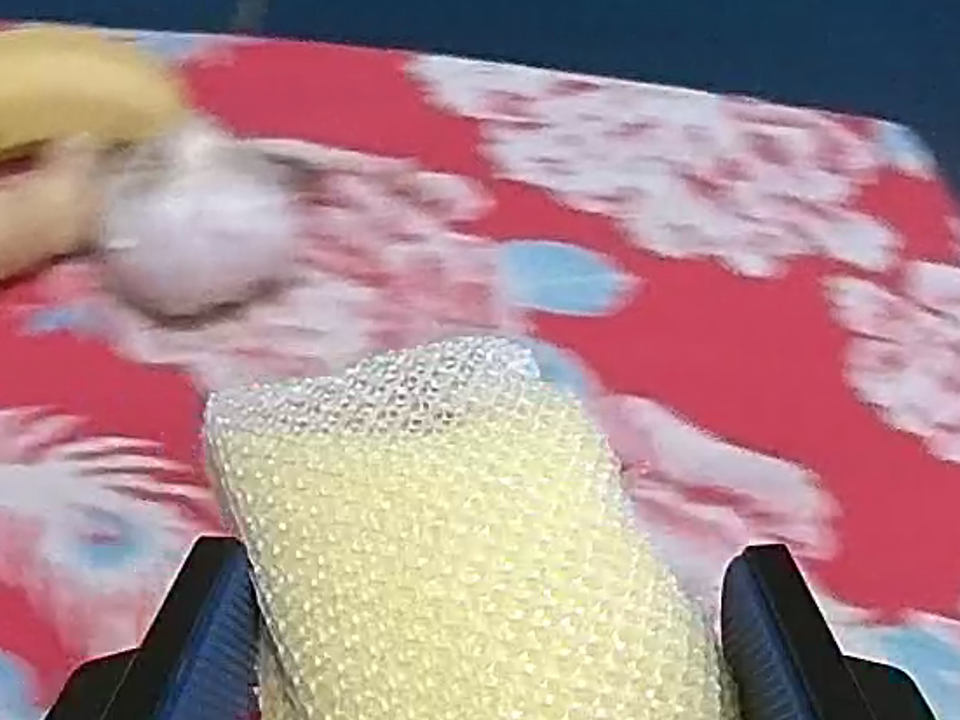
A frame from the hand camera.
Can you estimate how wide the garlic bulb near column 201, row 222 actually is? [cm]
5.0 centimetres.

How do the pale yellow sponge near column 502, row 719 and the garlic bulb near column 201, row 222 compare, which is closer to the camera?
The pale yellow sponge.

